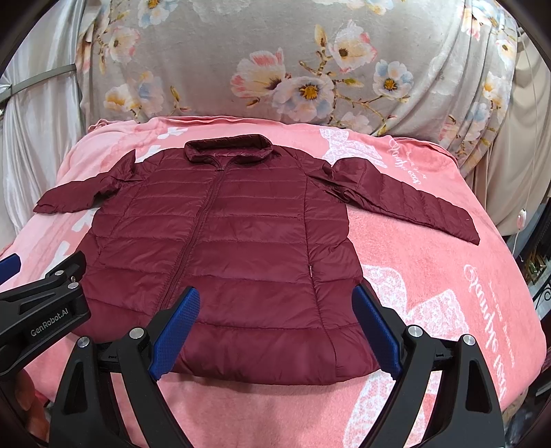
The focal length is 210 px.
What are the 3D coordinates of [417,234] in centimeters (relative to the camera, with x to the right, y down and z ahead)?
(28.3, 0.7, 36.1)

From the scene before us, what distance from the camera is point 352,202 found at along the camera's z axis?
16.60 inches

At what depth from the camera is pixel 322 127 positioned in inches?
27.65

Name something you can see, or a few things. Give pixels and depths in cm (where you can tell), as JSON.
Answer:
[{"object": "white cable", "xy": [522, 217]}, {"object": "grey floral cloth", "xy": [293, 62], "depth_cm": 50.6}, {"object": "pink blanket", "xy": [430, 269], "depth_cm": 29.8}, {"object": "maroon quilted jacket", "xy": [224, 248], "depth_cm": 29.2}]

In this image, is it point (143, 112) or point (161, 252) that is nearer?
point (161, 252)

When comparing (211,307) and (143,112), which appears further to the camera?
(143,112)

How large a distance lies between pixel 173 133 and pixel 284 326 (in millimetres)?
733

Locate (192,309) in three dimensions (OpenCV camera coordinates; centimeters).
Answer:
(-4.5, 4.1, 10.1)

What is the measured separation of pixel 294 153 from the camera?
0.52 metres

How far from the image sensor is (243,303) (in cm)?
22.9

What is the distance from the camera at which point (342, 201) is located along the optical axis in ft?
1.31

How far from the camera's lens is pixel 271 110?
0.66 meters

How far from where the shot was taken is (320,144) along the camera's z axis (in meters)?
0.62

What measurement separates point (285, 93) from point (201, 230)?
21.93 inches

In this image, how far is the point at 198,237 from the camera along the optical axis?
1.004 ft

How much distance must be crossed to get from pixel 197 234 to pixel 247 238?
79 millimetres

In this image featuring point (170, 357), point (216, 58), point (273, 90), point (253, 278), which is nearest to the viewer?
point (170, 357)

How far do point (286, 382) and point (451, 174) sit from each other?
84.9 centimetres
